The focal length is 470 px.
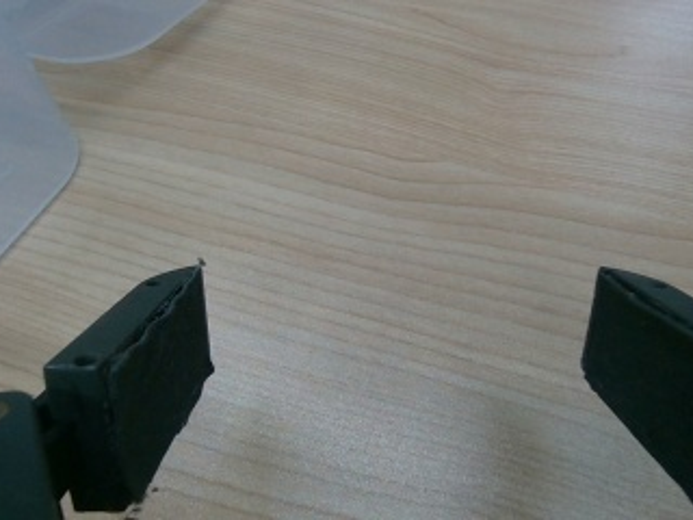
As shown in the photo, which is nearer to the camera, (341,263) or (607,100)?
(341,263)

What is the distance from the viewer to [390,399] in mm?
124

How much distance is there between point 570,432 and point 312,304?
77 millimetres

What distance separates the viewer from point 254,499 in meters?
0.111

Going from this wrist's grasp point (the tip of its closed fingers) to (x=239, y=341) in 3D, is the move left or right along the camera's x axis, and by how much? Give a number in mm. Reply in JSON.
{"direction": "left", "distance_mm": 41}

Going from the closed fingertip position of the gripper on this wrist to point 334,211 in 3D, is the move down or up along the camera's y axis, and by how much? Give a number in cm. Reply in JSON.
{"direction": "up", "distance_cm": 2.3}

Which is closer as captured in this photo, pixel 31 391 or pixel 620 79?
pixel 31 391

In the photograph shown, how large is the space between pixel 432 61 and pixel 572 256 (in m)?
0.109

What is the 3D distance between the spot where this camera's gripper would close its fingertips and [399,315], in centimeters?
2.7

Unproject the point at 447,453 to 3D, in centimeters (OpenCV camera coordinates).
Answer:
(2.5, 4.8, 11.6)

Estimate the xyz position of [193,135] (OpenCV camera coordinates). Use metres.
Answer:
(-0.058, -0.048, 0.181)

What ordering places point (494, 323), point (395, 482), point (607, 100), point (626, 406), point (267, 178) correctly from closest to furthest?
point (626, 406) → point (395, 482) → point (494, 323) → point (267, 178) → point (607, 100)

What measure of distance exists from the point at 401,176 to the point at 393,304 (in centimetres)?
5.2

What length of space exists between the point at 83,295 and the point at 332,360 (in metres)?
0.078

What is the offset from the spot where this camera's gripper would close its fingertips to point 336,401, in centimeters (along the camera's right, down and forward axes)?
(-1.3, 3.1, 1.1)

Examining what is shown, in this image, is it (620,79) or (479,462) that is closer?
(479,462)

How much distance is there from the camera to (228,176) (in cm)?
16.9

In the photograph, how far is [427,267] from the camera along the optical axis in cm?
14.6

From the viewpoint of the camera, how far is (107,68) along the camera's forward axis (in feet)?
0.671

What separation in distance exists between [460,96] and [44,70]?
178 millimetres

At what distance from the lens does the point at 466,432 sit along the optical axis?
11.9 cm

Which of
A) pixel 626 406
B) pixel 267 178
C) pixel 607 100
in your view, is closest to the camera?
pixel 626 406

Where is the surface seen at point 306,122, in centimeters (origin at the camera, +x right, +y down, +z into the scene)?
(-1.5, -5.4, 18.4)

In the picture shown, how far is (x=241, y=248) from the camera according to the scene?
15.1 cm

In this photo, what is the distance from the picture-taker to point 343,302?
0.140 meters

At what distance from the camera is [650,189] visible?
0.163 meters

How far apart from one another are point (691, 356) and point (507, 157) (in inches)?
4.60
